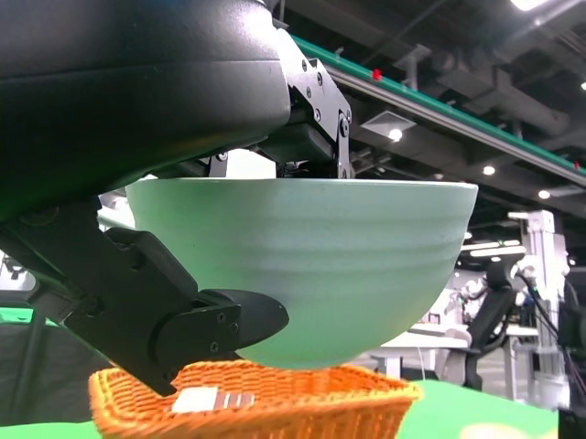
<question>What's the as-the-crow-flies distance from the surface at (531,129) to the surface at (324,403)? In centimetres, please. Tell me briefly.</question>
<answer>The distance separating the surface at (531,129) and the surface at (324,403) is roughly 559.2 centimetres.</answer>
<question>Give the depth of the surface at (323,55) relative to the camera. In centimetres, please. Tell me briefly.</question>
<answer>The z-distance from the camera to the surface at (323,55) is 336.9 centimetres.</answer>
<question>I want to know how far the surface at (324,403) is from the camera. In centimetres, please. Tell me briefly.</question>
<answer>In camera coordinates, the surface at (324,403) has a depth of 29.1 centimetres.</answer>
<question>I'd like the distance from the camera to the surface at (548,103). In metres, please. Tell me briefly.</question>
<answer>Seen from the camera, the surface at (548,103) lies at a depth of 4.415 metres.</answer>
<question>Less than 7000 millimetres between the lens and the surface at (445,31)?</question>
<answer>Yes.</answer>
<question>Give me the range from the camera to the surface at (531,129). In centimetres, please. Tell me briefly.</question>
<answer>The camera sees the surface at (531,129) at a depth of 474.1 centimetres.</answer>
